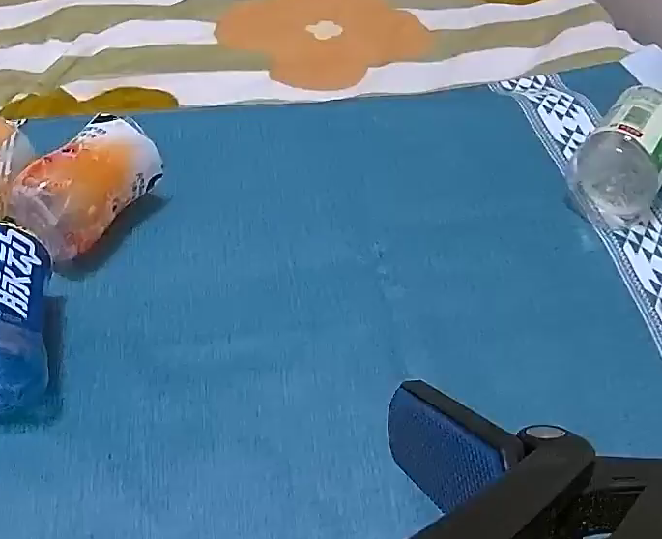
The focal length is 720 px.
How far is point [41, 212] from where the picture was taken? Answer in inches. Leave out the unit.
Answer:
14.3
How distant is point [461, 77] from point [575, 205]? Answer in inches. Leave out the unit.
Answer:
17.6
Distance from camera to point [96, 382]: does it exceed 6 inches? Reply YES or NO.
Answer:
YES.
